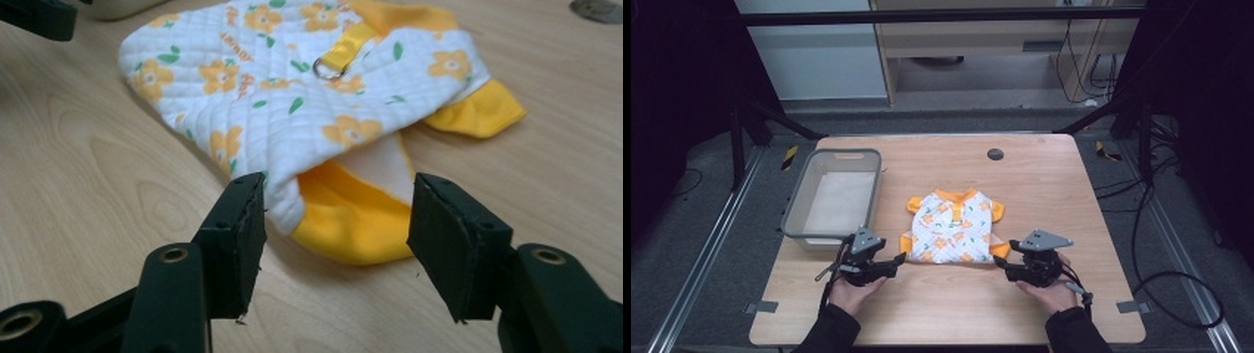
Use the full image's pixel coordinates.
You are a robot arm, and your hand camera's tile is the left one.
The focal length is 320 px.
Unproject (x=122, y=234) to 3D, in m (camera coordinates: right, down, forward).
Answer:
(-0.099, 0.031, 0.167)

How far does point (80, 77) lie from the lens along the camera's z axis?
0.826ft

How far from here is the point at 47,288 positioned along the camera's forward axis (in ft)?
0.495

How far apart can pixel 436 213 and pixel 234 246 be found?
5.2 cm

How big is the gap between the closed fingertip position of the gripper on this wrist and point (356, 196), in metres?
0.052

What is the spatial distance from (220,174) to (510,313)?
0.157 meters

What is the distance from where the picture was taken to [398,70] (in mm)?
211

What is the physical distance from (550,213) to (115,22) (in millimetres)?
378

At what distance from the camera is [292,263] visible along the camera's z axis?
15.4cm

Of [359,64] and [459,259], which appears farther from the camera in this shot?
[359,64]

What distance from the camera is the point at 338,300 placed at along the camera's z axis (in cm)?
14.3

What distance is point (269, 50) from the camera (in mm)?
226

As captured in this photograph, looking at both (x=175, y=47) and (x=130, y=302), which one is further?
(x=175, y=47)

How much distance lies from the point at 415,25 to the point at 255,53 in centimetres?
11.9

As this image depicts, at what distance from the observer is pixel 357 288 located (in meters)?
0.146

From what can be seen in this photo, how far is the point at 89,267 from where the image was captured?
0.157 meters

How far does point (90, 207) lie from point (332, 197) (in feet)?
0.446

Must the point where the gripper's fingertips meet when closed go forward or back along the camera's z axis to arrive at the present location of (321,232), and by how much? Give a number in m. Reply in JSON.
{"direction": "forward", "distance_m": 0.030}

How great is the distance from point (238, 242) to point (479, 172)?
6.27 inches

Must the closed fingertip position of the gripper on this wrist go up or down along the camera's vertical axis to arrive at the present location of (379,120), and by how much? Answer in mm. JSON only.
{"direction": "up", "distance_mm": 36}

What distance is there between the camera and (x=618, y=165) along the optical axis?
182 mm

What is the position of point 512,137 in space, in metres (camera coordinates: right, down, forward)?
(0.125, -0.024, 0.197)

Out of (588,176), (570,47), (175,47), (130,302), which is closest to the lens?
(130,302)

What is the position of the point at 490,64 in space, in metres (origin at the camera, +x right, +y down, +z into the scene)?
(0.138, -0.086, 0.244)

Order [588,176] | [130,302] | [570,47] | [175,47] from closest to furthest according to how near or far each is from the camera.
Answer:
[130,302] < [588,176] < [175,47] < [570,47]

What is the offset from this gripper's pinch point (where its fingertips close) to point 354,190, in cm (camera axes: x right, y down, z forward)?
(1.3, 0.1, 5.0)

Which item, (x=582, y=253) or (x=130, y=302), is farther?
(x=582, y=253)
